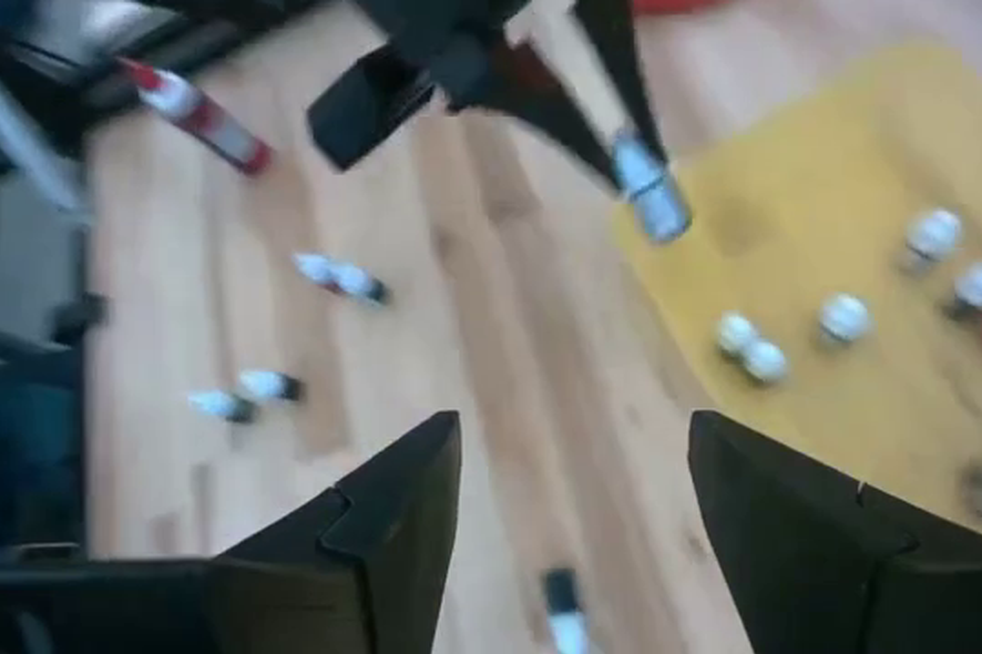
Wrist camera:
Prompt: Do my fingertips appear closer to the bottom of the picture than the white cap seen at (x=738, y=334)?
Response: Yes.

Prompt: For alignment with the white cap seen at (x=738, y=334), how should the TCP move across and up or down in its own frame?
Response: Right 10.3 centimetres; down 5.3 centimetres.

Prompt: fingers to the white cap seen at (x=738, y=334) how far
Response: About 22.4 centimetres.

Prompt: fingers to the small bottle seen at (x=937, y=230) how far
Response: About 27.4 centimetres.

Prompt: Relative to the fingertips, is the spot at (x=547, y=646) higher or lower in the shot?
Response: Lower.

